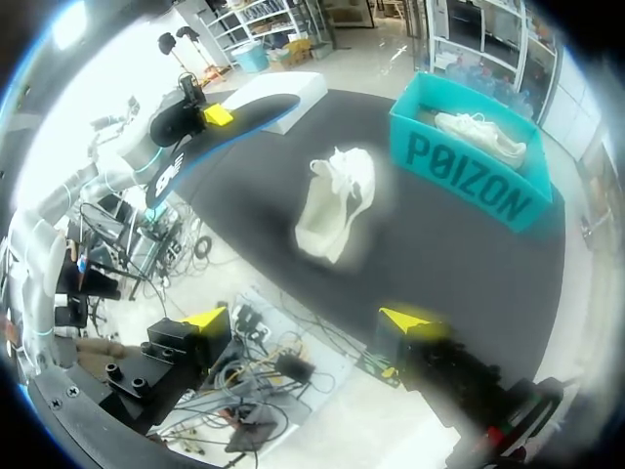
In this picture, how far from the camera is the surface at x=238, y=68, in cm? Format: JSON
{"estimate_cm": 334}
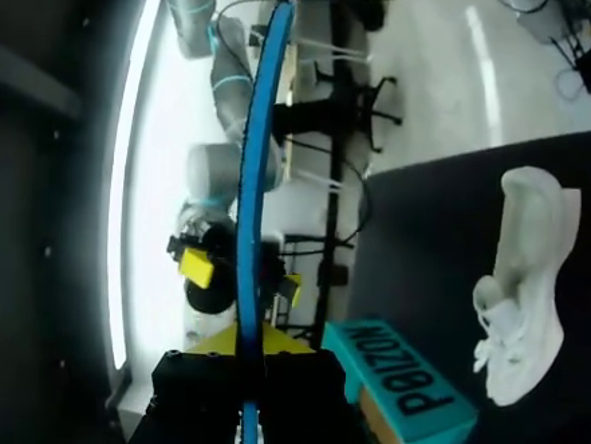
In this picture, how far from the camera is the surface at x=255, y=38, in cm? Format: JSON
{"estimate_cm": 259}
